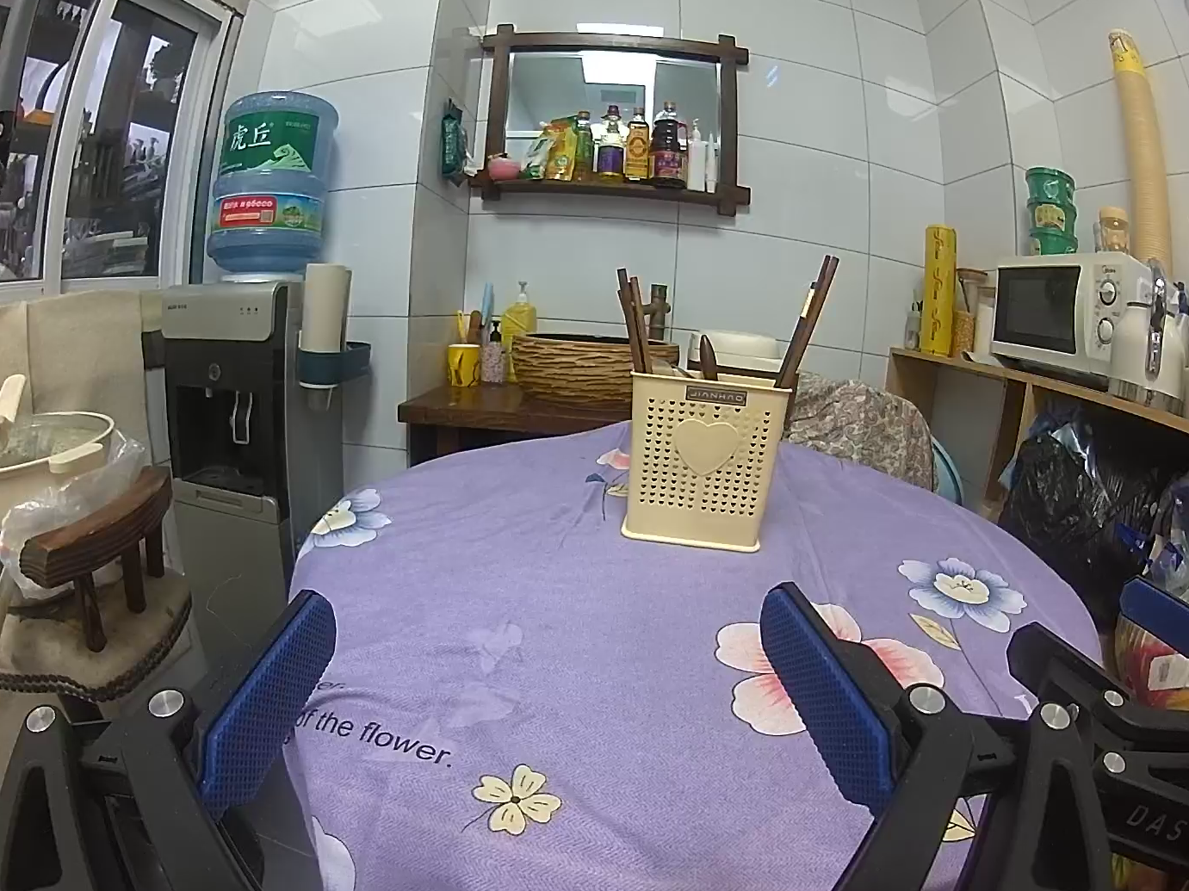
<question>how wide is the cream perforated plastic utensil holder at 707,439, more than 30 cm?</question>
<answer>Nope.</answer>
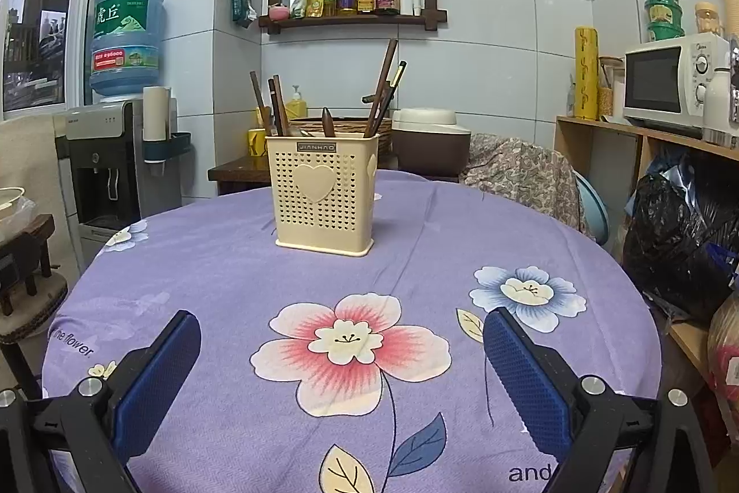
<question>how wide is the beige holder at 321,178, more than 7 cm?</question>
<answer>Yep.</answer>
